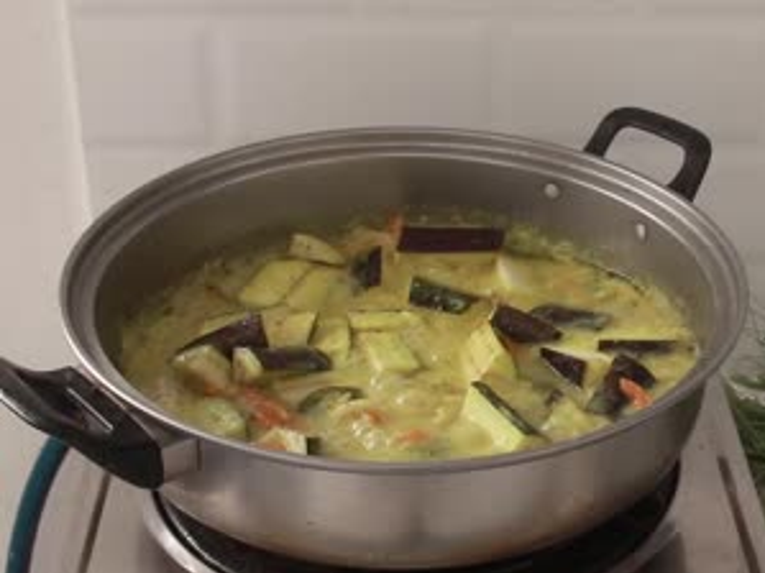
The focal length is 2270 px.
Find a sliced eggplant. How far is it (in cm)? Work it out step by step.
Pixel: (451, 239)
Edge pixels: (400, 239), (502, 239)
Span in the image = 502 - 400 = 102 px
Physical span: about 5.1 cm
Depth = focal length * physical span / span in the image = 2270 * 5.1 / 102 = 113.5 cm
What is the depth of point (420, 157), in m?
1.11
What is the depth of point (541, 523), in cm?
92.9
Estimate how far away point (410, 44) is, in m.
1.16
